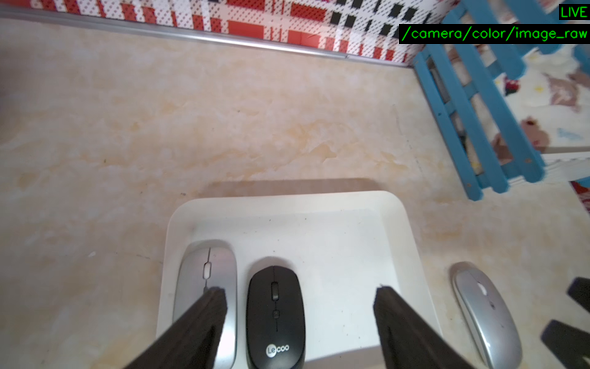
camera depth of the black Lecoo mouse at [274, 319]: 19.7 centimetres
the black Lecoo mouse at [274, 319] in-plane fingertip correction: 2.2 centimetres left, 11.1 centimetres down
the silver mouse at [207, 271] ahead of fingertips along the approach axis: 8.5 centimetres
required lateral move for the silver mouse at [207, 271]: Left
